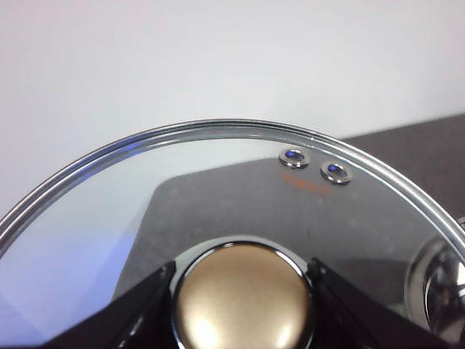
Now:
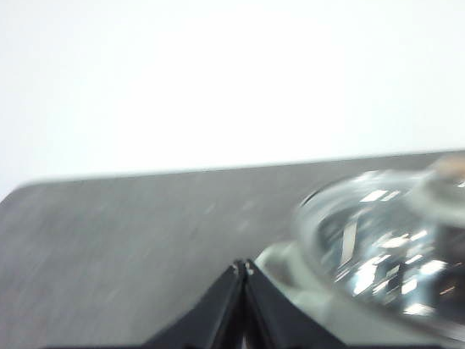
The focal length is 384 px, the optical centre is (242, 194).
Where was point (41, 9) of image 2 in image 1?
[148, 48]
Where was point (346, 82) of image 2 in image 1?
[460, 42]
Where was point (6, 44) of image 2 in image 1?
[127, 83]
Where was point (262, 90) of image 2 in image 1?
[363, 70]
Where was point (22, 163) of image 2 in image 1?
[158, 172]
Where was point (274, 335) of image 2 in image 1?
on the gripper
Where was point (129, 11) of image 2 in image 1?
[223, 29]
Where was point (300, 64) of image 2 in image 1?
[403, 35]
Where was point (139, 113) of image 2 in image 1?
[245, 116]
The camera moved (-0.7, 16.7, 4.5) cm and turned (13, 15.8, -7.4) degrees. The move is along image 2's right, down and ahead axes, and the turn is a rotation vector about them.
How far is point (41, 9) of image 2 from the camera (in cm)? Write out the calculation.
In image 1: (148, 48)
Lens distortion: small
Without the rotation = (148, 48) rotated by (-13, -15.8, 7.4) degrees = (51, 114)
Disparity in y = 114 - 9 = 105 px
Pixels from centre = 114 - 194 = -80 px
Depth = (focal length · move down - pixels from centre · move ahead) / disparity = (384 · 16.7 - (-80) · 4.5) / 105 = (6412.8 - (-360)) / 105 = 6772.8 / 105 = 64.5 cm
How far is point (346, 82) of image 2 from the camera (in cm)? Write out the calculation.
In image 1: (460, 42)
Lens distortion: small
Without the rotation = (460, 42) rotated by (-13, -15.8, 7.4) degrees = (339, 165)
Disparity in y = 165 - 82 = 83 px
Pixels from centre = 165 - 194 = -29 px
Depth = (focal length · move down - pixels from centre · move ahead) / disparity = (384 · 16.7 - (-29) · 4.5) / 83 = (6412.8 - (-130.5)) / 83 = 6543.3 / 83 = 78.8 cm
